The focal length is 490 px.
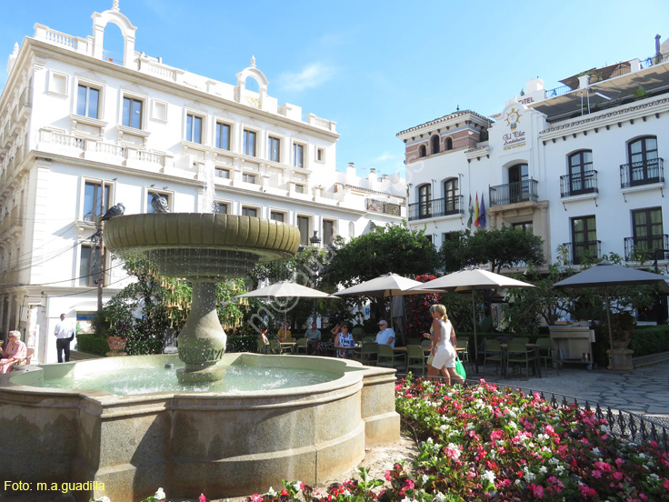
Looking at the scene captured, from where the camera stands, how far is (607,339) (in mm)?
12645

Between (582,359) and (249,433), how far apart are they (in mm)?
10989

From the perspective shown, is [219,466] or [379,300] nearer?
[219,466]

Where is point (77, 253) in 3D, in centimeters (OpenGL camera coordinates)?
(-1265, -11, -2402)

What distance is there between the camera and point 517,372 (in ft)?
38.2

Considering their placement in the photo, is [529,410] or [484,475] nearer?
[484,475]

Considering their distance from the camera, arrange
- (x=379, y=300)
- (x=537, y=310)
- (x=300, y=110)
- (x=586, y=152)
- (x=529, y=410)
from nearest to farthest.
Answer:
(x=529, y=410) < (x=537, y=310) < (x=379, y=300) < (x=586, y=152) < (x=300, y=110)

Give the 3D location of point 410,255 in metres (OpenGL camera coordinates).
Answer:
(3.14, -0.17, -20.11)

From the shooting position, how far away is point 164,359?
779cm

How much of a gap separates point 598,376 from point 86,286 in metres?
22.4

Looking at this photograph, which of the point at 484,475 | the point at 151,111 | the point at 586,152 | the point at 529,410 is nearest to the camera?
the point at 484,475

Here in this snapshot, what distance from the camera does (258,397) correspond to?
13.4 ft

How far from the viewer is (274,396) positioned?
4.12 meters

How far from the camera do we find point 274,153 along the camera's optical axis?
34985mm

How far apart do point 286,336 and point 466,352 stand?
6578 mm

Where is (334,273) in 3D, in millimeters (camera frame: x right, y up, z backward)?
(20, -955, -20891)

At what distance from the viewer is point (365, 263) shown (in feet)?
65.3

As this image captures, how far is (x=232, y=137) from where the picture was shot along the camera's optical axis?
107 feet

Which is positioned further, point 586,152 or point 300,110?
point 300,110

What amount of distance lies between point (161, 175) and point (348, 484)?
25.7m

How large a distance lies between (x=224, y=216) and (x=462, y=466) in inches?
129

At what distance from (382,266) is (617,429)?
48.3 ft

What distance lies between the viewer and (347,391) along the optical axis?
469cm
